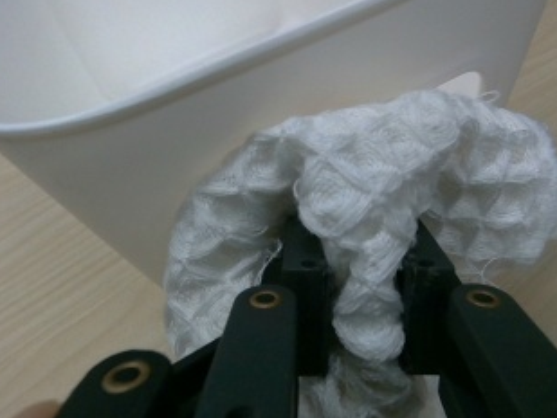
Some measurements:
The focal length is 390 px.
the cloth @ (442, 163) z-depth - 9 cm
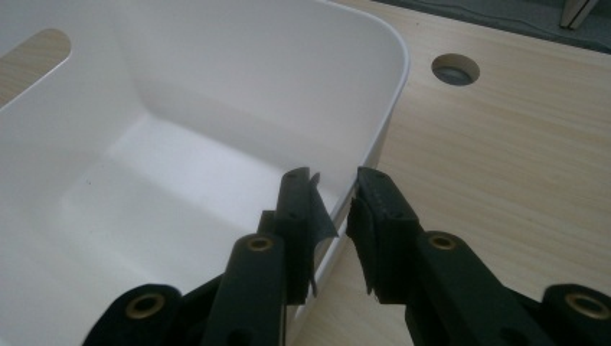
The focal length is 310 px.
pixel (159, 232) z-depth - 25 cm
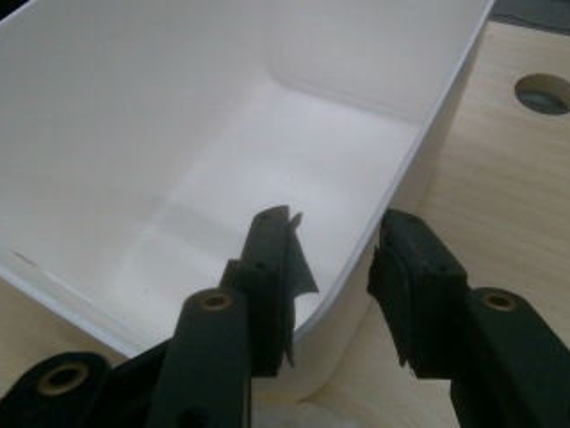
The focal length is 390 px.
the bin @ (193, 134) z-depth - 30 cm
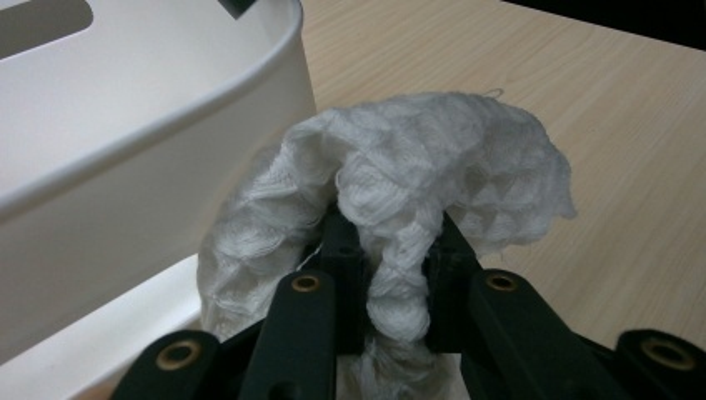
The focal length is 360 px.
the desk @ (600, 142) z-depth - 25 cm
